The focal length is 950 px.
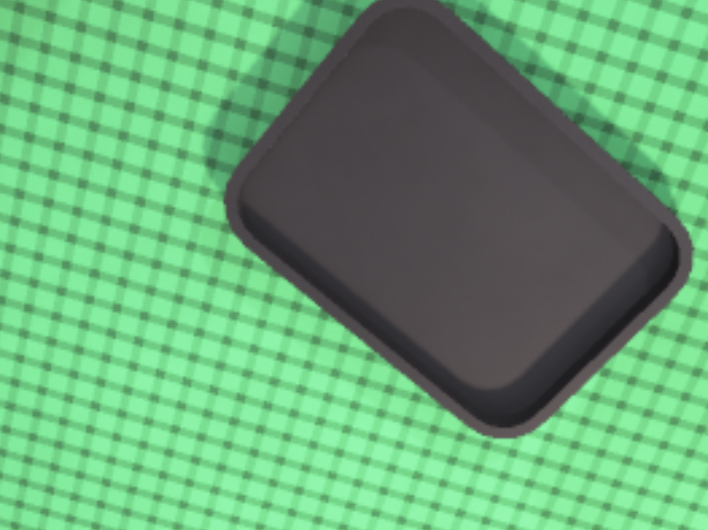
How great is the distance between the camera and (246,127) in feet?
1.234

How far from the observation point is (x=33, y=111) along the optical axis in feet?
1.253

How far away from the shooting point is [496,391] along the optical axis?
0.396m

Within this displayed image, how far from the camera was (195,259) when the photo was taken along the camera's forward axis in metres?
0.394

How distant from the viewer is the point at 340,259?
0.385m

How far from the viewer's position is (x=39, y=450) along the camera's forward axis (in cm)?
42.7

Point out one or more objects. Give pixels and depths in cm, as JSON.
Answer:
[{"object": "tray", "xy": [456, 219], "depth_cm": 37.6}]
